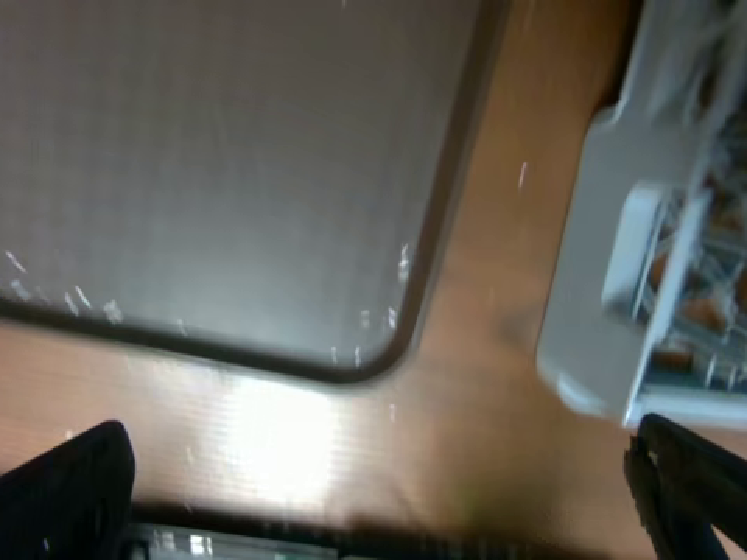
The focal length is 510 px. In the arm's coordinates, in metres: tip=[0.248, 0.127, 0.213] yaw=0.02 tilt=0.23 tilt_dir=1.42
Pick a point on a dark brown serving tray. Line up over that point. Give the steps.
Dark brown serving tray: pixel (198, 154)
Where the gripper would land: (360, 260)
Error right in the image ≈ -0.096 m
Error up in the image ≈ 0.063 m
Image right, in the arm's axes = (cos(yaw), sin(yaw)) = (cos(0.02), sin(0.02)) = (1.000, 0.020)
Image up, in the arm's axes = (-sin(yaw), cos(yaw)) = (-0.020, 1.000)
Move = error right × image right + error up × image up = -0.096 × (1.000, 0.020) + 0.063 × (-0.020, 1.000) = (-0.097, 0.061) m
Goal = tip + move = (0.248, 0.127) + (-0.097, 0.061) = (0.151, 0.188) m
Length of the move = √((-0.097)² + 0.061²) = 0.115 m
Lined up before the move (within 0.02 m)? 0.115 ≥ 0.02, so no
